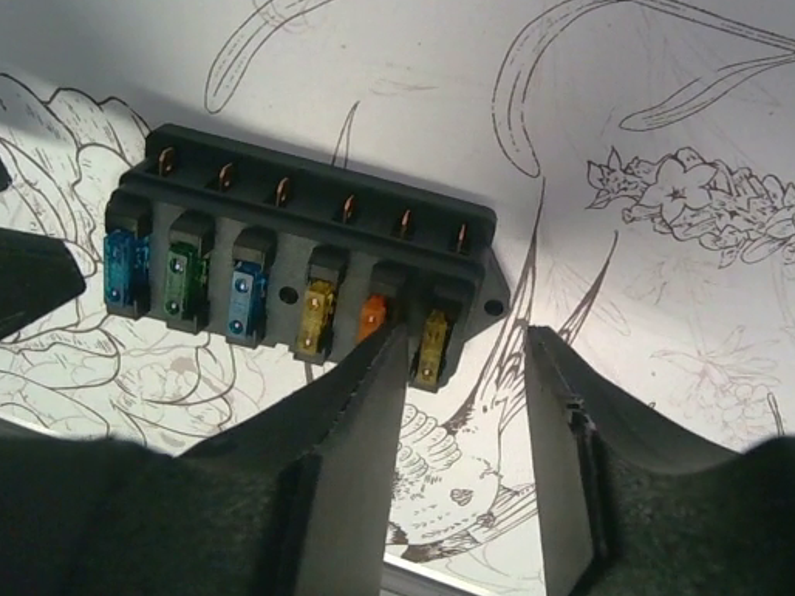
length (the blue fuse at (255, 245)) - 0.030 meters
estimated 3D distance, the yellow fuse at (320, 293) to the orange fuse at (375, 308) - 0.013 meters
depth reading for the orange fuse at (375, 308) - 0.146 meters
